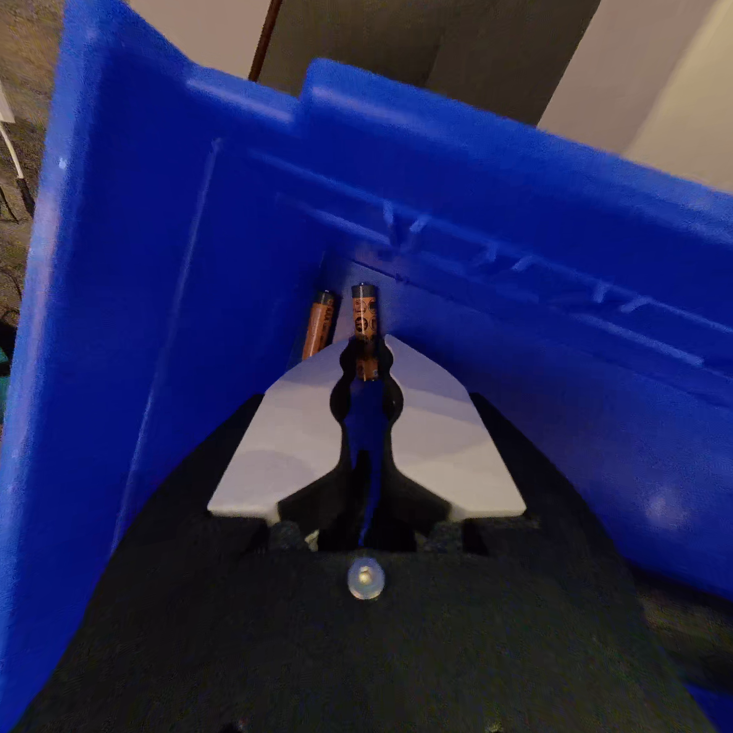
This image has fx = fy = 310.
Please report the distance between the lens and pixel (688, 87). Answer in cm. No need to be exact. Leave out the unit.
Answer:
12
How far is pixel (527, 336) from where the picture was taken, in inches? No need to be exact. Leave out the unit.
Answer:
5
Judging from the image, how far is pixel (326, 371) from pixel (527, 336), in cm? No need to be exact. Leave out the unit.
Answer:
9
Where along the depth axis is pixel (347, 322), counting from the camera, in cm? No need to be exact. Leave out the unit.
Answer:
15
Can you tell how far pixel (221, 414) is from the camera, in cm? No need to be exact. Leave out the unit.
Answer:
12
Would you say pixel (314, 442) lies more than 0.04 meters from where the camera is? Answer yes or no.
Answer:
yes
